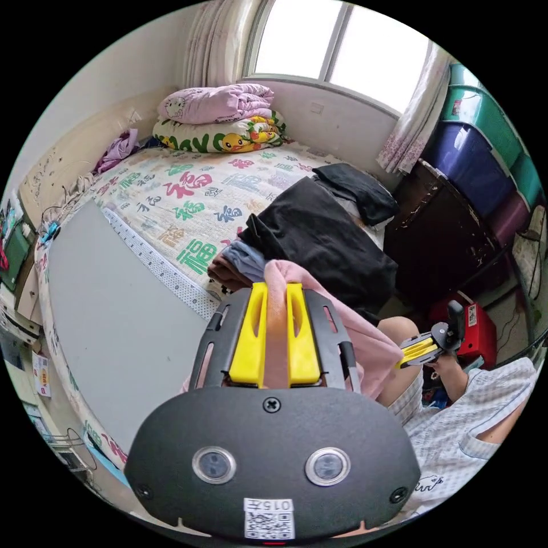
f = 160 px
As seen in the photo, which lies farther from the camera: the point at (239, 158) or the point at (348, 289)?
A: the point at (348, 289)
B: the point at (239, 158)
B
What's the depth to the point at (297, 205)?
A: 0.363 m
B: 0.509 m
A
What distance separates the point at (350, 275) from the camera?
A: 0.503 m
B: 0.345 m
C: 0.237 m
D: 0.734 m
B
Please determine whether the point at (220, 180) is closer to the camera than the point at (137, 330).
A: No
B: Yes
A
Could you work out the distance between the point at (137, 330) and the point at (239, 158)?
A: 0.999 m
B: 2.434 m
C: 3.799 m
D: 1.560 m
A
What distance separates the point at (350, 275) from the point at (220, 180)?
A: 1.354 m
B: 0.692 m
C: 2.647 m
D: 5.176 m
B
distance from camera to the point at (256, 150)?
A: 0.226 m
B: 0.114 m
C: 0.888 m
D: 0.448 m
C
